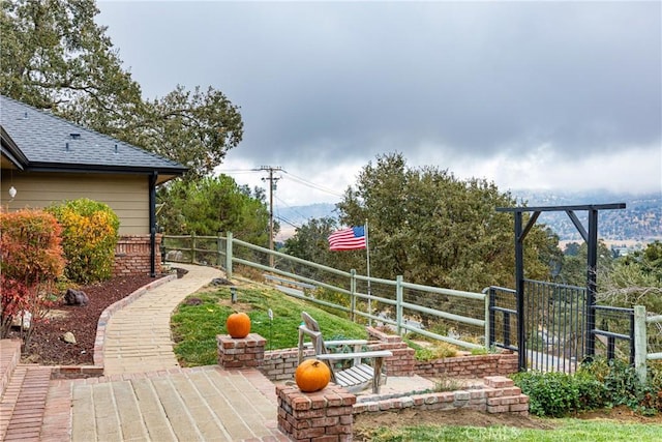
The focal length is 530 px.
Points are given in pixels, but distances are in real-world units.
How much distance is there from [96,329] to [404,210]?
20.1 metres

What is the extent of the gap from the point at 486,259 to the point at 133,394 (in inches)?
836

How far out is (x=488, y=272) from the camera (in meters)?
23.2

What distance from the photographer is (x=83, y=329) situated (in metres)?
7.44

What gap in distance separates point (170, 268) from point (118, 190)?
257 cm

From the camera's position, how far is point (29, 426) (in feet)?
13.4

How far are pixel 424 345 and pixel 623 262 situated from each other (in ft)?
64.3

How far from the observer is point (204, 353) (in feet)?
22.9

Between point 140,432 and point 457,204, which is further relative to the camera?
point 457,204

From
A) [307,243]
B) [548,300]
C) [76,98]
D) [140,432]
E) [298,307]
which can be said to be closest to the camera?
[140,432]

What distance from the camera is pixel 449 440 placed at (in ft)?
13.1

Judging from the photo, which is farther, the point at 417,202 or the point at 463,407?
the point at 417,202

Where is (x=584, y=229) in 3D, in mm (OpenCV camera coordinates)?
(3470, 113, 7195)

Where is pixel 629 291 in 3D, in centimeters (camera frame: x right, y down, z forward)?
(495, 117, 874)

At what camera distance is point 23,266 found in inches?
231

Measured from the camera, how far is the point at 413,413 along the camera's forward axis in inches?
188

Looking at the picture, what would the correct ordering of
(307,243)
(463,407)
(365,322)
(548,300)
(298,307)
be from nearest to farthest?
(463,407) < (548,300) < (298,307) < (365,322) < (307,243)

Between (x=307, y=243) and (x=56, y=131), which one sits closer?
(x=56, y=131)

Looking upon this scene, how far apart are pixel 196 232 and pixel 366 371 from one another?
19.0 meters

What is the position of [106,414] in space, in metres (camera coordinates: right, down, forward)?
(-1.92, 1.65, 4.49)

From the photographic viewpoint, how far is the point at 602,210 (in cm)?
702

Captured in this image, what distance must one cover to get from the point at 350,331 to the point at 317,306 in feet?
11.1

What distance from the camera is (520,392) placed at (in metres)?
5.45
